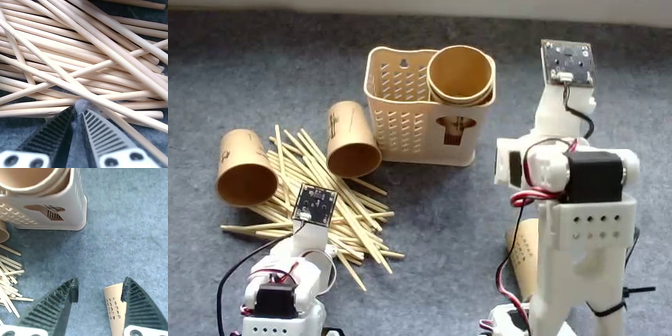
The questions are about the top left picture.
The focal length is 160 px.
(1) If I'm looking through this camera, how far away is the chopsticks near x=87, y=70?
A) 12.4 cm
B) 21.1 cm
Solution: A
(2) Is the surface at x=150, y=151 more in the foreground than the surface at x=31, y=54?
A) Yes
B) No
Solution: A
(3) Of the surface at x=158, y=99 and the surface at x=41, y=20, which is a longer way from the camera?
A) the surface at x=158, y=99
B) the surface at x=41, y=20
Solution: B
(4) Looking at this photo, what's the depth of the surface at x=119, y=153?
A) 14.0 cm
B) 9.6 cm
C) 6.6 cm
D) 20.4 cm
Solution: C
